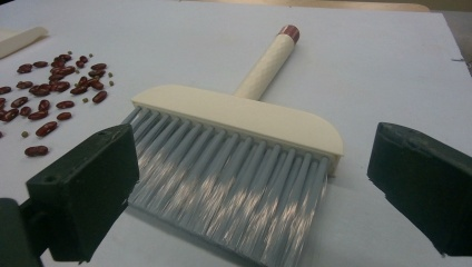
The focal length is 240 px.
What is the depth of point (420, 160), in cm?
7.0
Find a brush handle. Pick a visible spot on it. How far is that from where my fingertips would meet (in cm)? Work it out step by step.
Where the fingertips would meet: at (254, 147), depth ≈ 11.2 cm
Brush handle: at (259, 77), depth ≈ 21.4 cm
Ahead = object depth - fingertip depth = 21.4 - 11.2 = 10.2 cm
Right of the fingertips ≈ 1.3 cm
Down from the fingertips ≈ -5.6 cm
Total distance = √(ahead² + right² + down²) = √(10.2² + 1.3² + (-5.6)²) = 11.7 cm
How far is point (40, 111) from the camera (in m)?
0.222
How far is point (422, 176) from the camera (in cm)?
6.9
